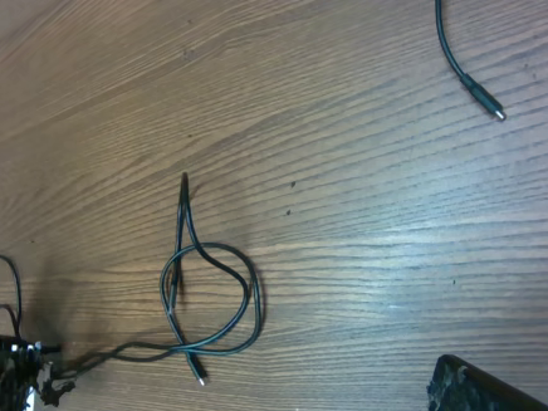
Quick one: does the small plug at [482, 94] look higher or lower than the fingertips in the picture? higher
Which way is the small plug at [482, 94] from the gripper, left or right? right
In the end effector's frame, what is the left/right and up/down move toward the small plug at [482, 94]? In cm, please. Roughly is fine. 18 centimeters right and 4 centimeters up
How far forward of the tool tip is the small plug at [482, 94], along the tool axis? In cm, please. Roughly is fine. 23 centimeters
